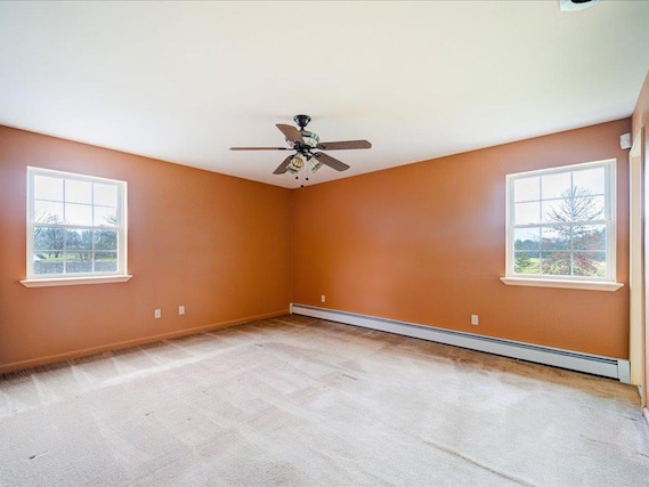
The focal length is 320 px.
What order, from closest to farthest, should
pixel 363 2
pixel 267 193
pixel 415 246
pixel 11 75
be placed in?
pixel 363 2
pixel 11 75
pixel 415 246
pixel 267 193

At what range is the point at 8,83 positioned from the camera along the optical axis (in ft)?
7.83

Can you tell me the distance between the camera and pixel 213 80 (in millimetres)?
2378

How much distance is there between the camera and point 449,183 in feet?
13.8

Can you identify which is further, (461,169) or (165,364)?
(461,169)

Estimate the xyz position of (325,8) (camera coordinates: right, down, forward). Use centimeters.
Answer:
(1, -125, 168)

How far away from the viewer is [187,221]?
15.2 ft

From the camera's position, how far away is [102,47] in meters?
1.99

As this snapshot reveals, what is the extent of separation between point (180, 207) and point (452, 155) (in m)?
3.85

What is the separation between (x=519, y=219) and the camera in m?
3.76

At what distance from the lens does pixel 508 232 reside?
12.4 ft

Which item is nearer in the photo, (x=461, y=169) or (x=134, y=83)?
(x=134, y=83)

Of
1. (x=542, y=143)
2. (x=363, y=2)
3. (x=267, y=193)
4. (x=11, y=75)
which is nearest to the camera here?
(x=363, y=2)

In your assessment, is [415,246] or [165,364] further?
[415,246]

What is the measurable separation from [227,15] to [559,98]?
269 cm

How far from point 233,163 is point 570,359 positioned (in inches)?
186

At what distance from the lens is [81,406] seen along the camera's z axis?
252 centimetres

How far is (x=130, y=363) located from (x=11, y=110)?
2.68 metres

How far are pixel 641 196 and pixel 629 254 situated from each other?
2.79 feet

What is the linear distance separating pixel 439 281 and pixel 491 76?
2.65 meters

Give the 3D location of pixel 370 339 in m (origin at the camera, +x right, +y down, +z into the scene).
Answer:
(0.64, 1.35, 4.46)

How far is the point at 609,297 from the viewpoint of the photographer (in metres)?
3.14

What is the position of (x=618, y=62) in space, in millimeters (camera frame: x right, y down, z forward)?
(2015, -1243, 2174)
